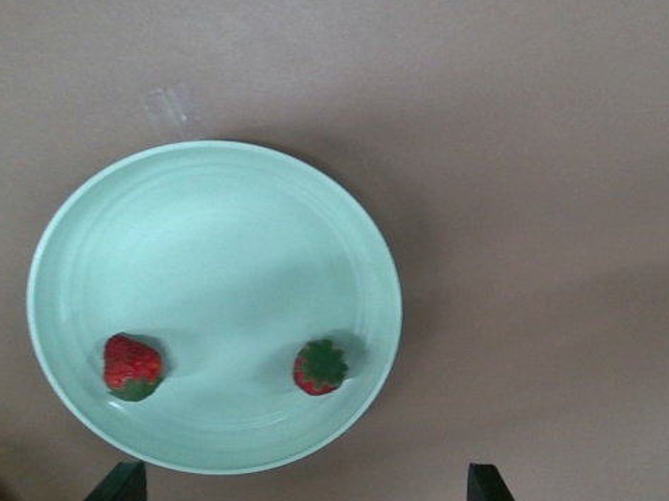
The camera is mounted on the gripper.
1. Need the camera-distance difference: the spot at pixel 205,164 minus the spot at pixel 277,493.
Just about -3.2 inches.
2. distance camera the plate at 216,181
Its depth is about 11.3 inches.
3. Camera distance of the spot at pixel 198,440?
It's about 12.8 inches away.
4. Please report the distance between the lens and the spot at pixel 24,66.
Estimated at 10.7 inches.
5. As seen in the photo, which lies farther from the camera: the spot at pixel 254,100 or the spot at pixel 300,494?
The spot at pixel 300,494, by depth.
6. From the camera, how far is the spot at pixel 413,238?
Close to 12.5 inches.
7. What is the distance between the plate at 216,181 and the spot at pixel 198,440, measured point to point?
About 6.2 inches, straight-line.
